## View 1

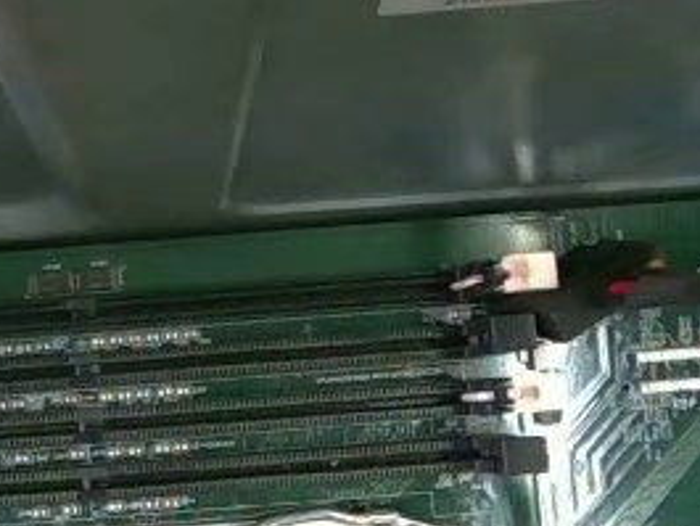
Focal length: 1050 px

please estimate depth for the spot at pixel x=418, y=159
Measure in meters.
0.163 meters, roughly.

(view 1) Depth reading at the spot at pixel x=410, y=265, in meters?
Approximately 0.198 meters.

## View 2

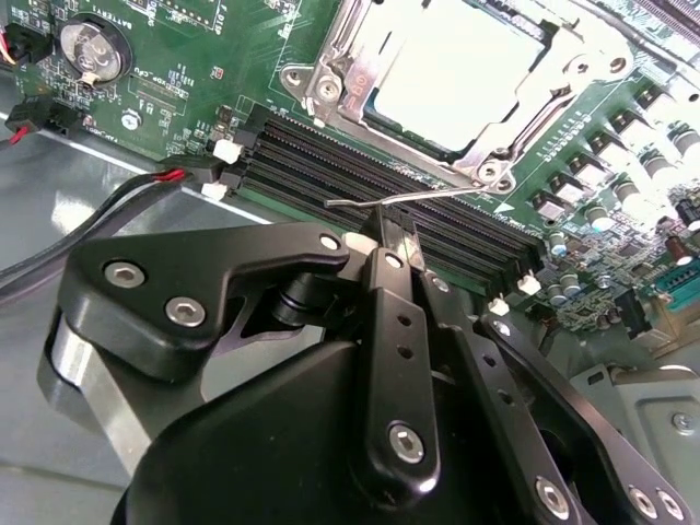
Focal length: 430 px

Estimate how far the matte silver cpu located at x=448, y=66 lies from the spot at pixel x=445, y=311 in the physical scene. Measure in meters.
approx 0.081 meters

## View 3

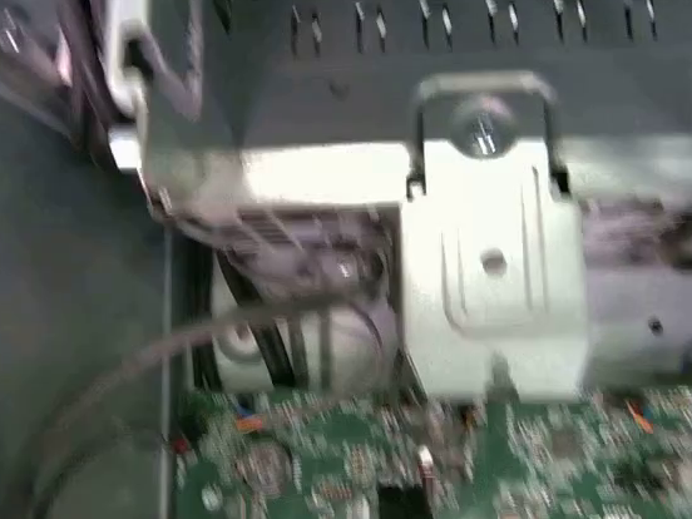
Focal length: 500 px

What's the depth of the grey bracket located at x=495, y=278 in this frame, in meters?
Somewhere near 0.121 meters.

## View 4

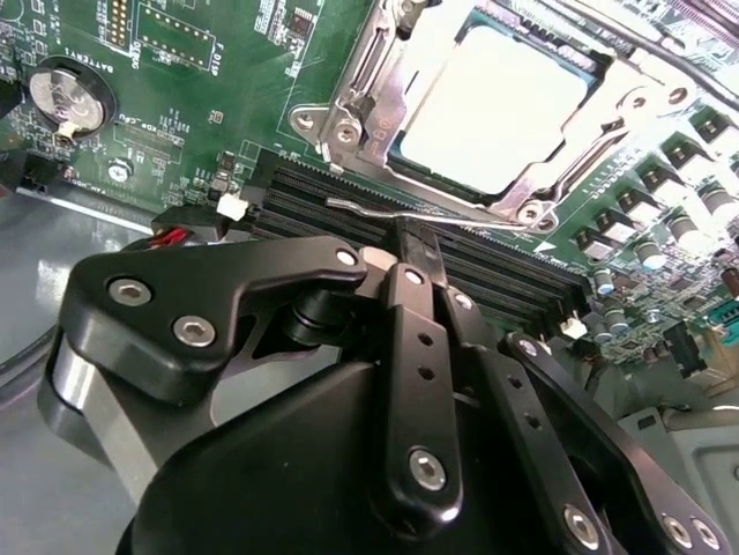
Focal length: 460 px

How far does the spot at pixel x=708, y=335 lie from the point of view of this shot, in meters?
Maybe 0.212 meters.

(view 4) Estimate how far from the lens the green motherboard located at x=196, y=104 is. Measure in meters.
Maybe 0.139 meters.

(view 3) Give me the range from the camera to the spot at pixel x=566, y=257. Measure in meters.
Somewhere near 0.121 meters.

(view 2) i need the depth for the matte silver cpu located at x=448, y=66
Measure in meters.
Looks like 0.139 meters.

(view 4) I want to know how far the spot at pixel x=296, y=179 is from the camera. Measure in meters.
Its depth is about 0.154 meters.

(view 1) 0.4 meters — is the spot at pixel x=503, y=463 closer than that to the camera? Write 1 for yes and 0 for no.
1

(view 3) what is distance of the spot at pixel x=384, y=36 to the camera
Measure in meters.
0.131 meters or so.

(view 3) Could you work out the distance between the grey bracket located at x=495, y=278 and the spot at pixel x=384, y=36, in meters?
Roughly 0.069 meters in a straight line.

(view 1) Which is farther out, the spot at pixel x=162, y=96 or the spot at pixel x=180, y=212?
It's the spot at pixel x=180, y=212.

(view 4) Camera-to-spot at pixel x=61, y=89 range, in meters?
0.131 meters from the camera.

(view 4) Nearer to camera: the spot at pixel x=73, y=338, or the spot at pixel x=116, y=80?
Should be the spot at pixel x=73, y=338.

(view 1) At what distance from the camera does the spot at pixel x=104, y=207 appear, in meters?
Roughly 0.169 meters.

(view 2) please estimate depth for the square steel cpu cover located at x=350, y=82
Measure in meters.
I'd estimate 0.146 meters.

